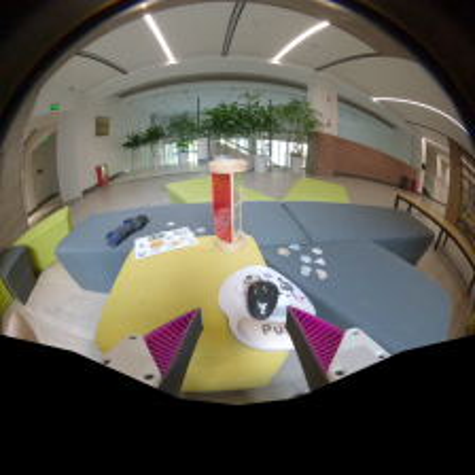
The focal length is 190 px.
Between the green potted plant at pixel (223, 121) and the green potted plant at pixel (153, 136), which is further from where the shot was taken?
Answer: the green potted plant at pixel (153, 136)
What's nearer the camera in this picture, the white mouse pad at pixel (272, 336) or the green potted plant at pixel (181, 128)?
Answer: the white mouse pad
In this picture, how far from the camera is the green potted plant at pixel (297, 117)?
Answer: ~341.9 cm
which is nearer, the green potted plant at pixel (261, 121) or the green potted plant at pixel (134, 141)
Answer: the green potted plant at pixel (261, 121)
